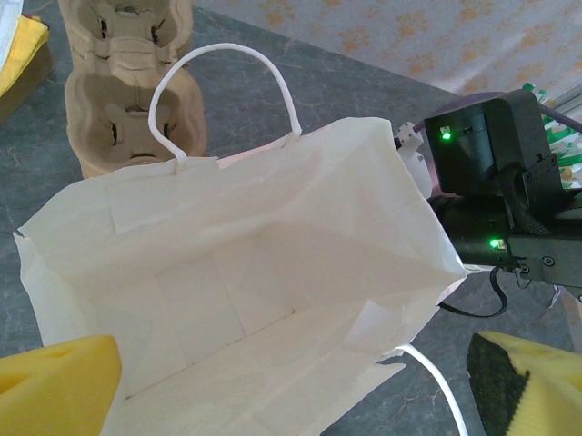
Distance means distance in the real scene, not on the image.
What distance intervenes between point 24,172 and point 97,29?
174 mm

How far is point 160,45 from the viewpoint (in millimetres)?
352

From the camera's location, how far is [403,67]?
669mm

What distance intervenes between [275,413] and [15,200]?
0.356m

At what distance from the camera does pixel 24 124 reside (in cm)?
39.7

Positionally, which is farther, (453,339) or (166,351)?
(453,339)

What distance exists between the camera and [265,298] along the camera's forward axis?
1.427 ft

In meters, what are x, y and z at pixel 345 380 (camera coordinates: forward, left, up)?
(0.181, -0.030, -0.082)

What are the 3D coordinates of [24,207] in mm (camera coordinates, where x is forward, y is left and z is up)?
(371, 275, 12)

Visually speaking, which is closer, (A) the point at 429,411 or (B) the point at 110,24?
(B) the point at 110,24

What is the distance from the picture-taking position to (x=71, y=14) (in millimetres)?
293

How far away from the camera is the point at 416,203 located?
22.4cm

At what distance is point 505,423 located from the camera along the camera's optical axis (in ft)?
0.257

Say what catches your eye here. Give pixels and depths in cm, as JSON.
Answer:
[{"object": "brown pulp tray", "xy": [127, 100], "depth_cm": 32.5}]

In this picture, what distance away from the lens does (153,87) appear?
0.319 m

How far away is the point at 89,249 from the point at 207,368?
20.6 centimetres

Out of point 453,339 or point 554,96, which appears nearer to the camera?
point 453,339

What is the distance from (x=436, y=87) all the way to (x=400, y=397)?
579 mm
